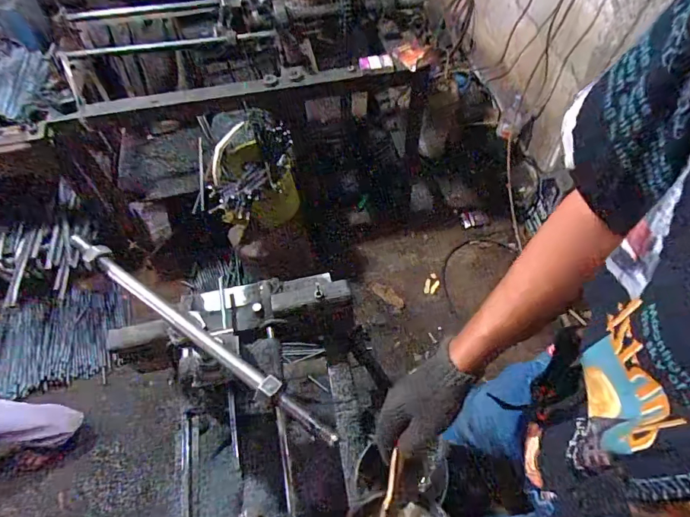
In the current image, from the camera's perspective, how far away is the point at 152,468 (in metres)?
1.258

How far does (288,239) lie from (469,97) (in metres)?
1.279

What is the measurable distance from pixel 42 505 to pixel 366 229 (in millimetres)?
1302

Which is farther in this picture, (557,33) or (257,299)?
(557,33)

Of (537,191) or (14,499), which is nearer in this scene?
(14,499)

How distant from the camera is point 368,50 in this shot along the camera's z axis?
1.350 meters

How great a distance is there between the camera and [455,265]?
5.270 feet

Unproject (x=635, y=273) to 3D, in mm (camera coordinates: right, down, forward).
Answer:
(200, 10, 294)

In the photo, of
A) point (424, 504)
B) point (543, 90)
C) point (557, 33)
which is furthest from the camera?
point (543, 90)

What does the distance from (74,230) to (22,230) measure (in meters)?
0.153

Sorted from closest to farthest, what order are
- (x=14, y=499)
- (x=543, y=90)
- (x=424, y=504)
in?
1. (x=424, y=504)
2. (x=14, y=499)
3. (x=543, y=90)

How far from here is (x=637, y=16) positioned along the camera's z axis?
118.4cm

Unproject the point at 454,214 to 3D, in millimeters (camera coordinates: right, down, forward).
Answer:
(446, -178, 1741)

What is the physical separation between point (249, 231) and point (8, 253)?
82.6cm

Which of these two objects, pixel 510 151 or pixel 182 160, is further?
pixel 510 151

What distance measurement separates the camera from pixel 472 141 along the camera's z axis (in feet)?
5.996

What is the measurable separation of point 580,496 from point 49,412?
1387 millimetres

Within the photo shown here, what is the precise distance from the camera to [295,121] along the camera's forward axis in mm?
1311

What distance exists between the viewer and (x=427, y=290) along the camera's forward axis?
5.125 feet

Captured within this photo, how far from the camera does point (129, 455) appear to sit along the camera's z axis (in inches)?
49.79

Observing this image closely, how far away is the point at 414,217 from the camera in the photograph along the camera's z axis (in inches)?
68.12

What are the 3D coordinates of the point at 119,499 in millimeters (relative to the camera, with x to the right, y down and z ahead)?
(-647, 692, 1227)

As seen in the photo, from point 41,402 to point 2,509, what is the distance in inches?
10.59
